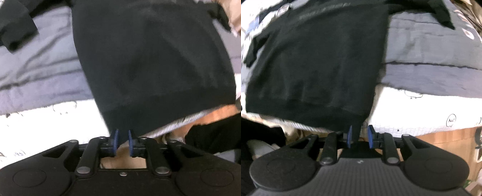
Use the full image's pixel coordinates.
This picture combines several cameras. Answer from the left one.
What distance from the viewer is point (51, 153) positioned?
0.08 meters

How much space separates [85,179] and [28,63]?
0.25 m

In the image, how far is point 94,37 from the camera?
249 mm

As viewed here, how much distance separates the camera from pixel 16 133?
0.627ft

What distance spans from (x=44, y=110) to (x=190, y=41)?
1.254 ft

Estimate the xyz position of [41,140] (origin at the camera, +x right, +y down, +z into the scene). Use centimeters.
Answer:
(-14.0, 7.5, 20.1)

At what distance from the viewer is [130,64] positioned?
250 millimetres

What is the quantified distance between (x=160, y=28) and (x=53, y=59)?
0.25 meters

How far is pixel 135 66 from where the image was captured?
0.25 m

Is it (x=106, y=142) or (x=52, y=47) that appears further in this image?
(x=52, y=47)

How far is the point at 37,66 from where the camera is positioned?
21.7 cm

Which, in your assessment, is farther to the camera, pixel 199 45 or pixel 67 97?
pixel 199 45

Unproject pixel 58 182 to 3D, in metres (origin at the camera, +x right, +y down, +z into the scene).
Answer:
(-0.028, 0.038, 0.048)

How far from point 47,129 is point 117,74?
0.16m

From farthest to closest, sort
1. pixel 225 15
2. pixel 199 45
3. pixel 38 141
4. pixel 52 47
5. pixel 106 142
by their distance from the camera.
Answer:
1. pixel 225 15
2. pixel 199 45
3. pixel 52 47
4. pixel 38 141
5. pixel 106 142

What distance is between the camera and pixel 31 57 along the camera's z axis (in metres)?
0.21

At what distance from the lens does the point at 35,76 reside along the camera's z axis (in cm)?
21.6

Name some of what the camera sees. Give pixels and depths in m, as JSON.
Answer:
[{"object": "grey-blue blanket", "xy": [30, 66], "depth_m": 0.210}, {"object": "black sweatshirt", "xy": [146, 52], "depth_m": 0.263}]
